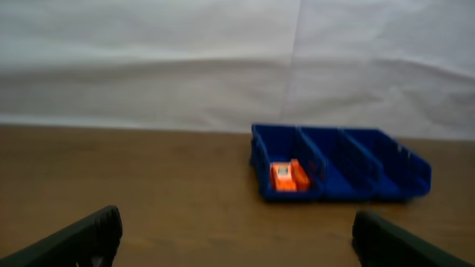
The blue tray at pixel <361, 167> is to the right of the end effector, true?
yes
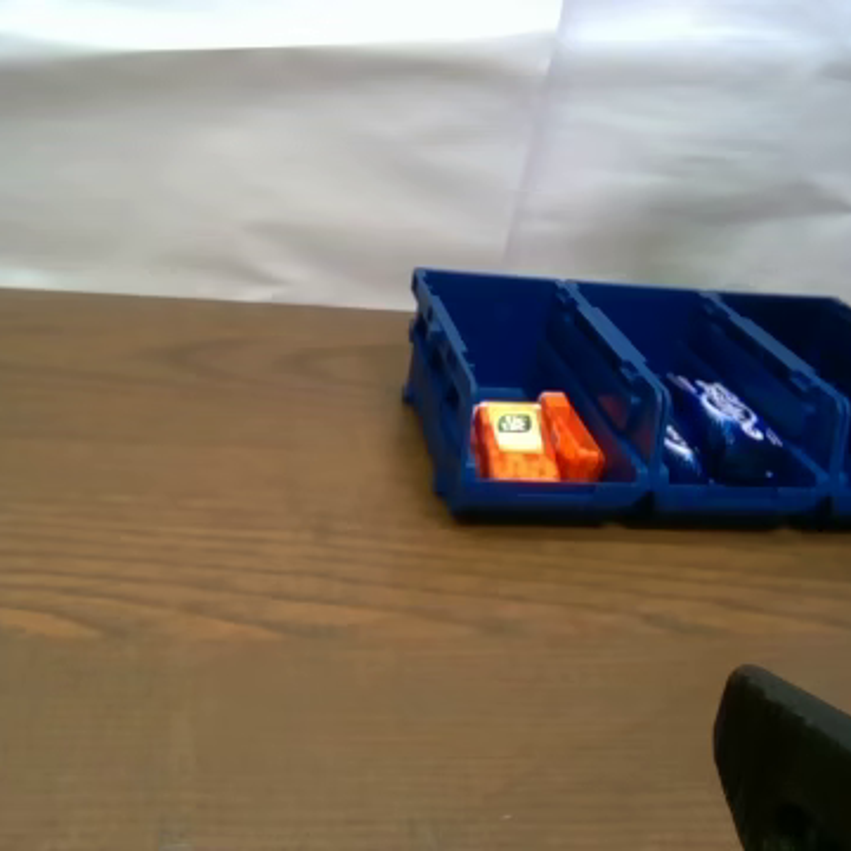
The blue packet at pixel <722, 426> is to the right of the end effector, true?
yes
